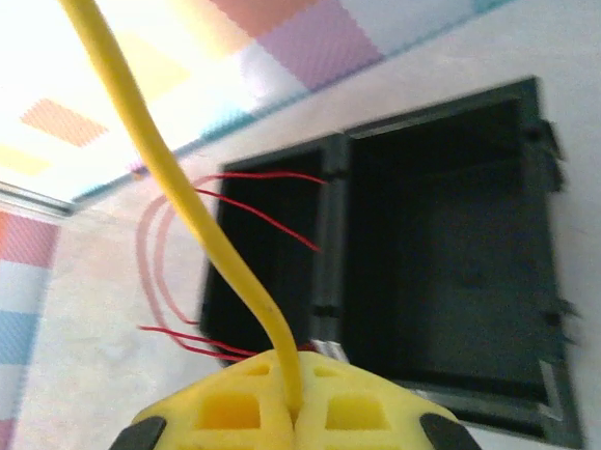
Question: what depth is the spot at pixel (46, 309) at
Roughly is fine.
Answer: 68 cm

Question: what depth is the spot at pixel (482, 250) at
Roughly is fine.
Answer: 28 cm

Question: what depth is the spot at pixel (494, 171) at
Roughly is fine.
Answer: 28 cm

Question: what depth is the spot at pixel (346, 344) at
Roughly is fine.
Answer: 24 cm

Question: what depth is the spot at pixel (229, 389) at
Roughly is fine.
Answer: 7 cm

Question: what depth is the spot at pixel (21, 355) at
Roughly is fine.
Answer: 70 cm

Question: distance from camera to the spot at pixel (555, 366)? Roughly is fine.
Answer: 18 cm

Question: The spot at pixel (494, 171) and the spot at pixel (555, 366): distance? Roughly is fine.
Answer: 15 cm

